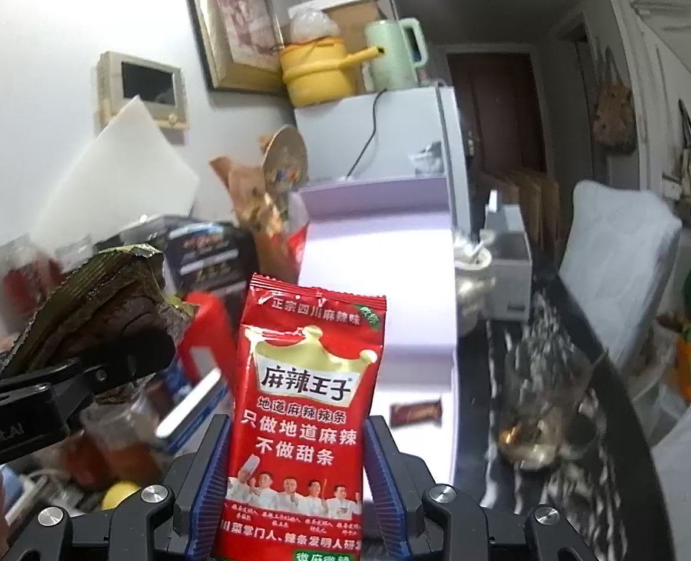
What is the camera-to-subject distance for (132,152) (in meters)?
0.540

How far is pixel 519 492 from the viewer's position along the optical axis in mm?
280

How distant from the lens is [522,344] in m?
0.331

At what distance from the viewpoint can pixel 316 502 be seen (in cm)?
9.8

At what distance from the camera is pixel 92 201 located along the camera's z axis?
461mm

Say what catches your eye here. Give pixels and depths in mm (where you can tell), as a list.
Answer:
- lemon (118,494)
- small dark wrapped sweet (418,412): 395 mm
- black marble table (565,486): 270 mm
- glass mug (542,415)
- lavender box (390,291)
- red spicy-strip packet (299,444): 109 mm

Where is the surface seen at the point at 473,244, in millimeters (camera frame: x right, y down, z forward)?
(190, -57, 513)

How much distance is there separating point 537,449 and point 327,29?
1.133 m

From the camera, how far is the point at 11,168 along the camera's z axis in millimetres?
328

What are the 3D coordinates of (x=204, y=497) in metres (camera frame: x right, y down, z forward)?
(-0.032, 0.051, 0.069)

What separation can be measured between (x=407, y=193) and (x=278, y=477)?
0.484 metres

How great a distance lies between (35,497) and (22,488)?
2.2cm

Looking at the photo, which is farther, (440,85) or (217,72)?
(440,85)

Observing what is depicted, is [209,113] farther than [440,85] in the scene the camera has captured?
No

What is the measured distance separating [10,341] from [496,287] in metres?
0.718

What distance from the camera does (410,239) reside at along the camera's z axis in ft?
1.695

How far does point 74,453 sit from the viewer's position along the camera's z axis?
0.303m
